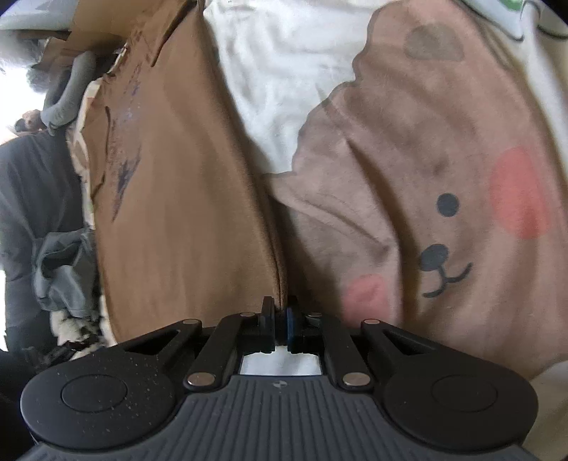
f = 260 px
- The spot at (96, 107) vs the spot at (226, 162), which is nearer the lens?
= spot at (226, 162)
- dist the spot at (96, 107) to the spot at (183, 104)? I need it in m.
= 0.56
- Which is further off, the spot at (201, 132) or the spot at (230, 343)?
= spot at (201, 132)
